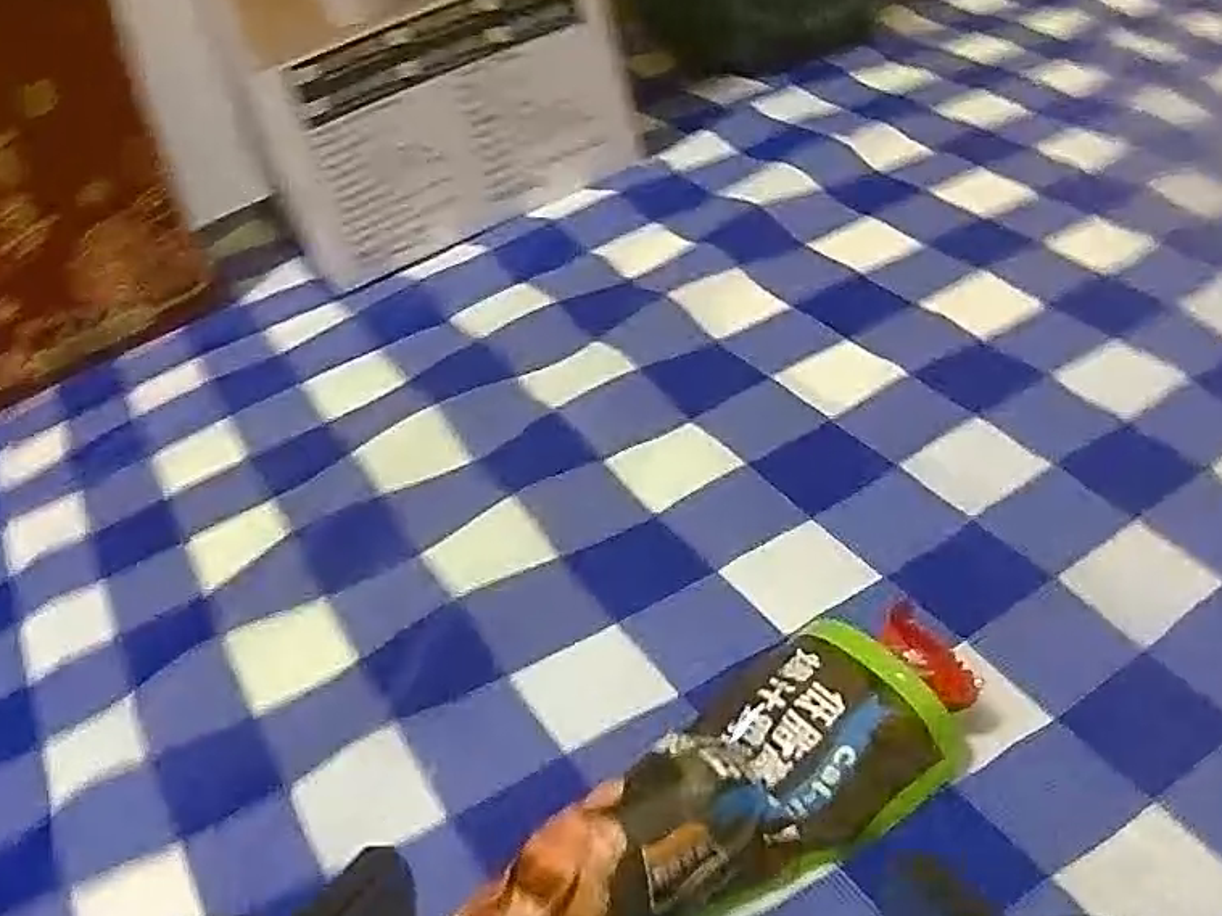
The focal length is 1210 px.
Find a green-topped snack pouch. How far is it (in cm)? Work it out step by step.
Location: (834, 733)
Edges: (629, 768), (727, 908)
Span in pixels = √((727 - 629)² + (908 - 768)²) = 171 px
Actual span ≈ 2.9 cm
Depth = focal length · actual span / span in pixels = 1210 · 2.9 / 171 = 20.5 cm
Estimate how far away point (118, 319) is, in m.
0.406
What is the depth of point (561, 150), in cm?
42.8
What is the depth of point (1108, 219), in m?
0.358
